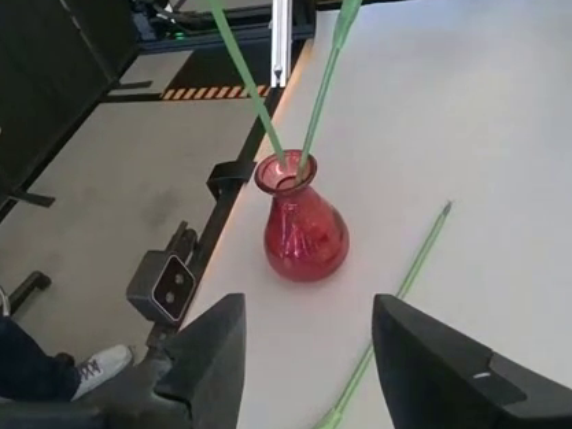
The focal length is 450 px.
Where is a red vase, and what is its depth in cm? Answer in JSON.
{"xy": [306, 230], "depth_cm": 33.3}
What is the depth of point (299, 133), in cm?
48.6
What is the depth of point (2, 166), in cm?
196.6
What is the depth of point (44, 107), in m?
2.124
